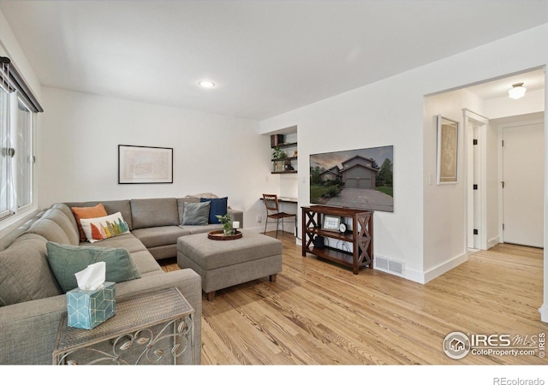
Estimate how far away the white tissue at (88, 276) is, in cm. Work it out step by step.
Endpoints: (74, 274), (105, 274)
Physical size ≈ 13.3 cm
Size in the image = 105 - 74 = 31 px
Focal length ≈ 260 px
Distance = focal length × physical size / size in the image = 260 × 13.3 / 31 = 111.5 cm
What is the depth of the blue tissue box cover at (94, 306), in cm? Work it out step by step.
Endpoints: (66, 306), (116, 306)
Physical size ≈ 19.8 cm
Size in the image = 116 - 66 = 50 px
Distance = focal length × physical size / size in the image = 260 × 19.8 / 50 = 103.0 cm
